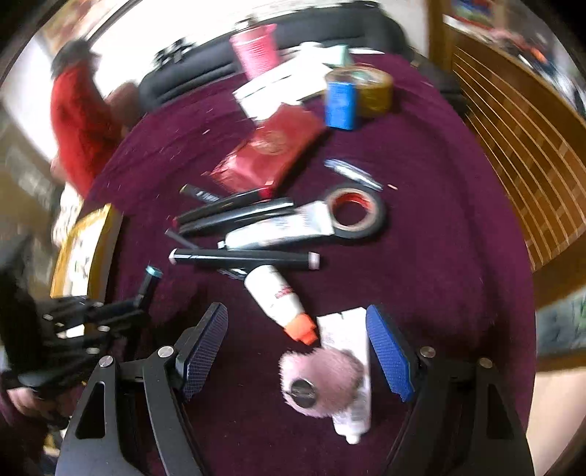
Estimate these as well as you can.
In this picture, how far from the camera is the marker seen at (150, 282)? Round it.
0.17 m
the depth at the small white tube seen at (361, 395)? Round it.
0.12 m
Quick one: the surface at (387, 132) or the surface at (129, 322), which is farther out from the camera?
the surface at (387, 132)
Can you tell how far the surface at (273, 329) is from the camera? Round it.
0.18 m
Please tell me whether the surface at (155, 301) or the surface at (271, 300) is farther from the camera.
the surface at (155, 301)
